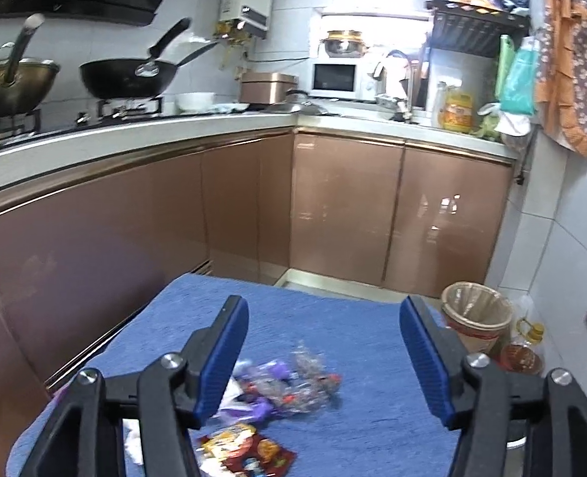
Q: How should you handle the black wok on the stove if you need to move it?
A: Grip it firmly by its long handle and keep it level, taking care in case it is hot.
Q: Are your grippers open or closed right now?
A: They are open.
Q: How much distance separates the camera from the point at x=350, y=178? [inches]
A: 47.8 in
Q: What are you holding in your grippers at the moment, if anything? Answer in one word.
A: Nothing
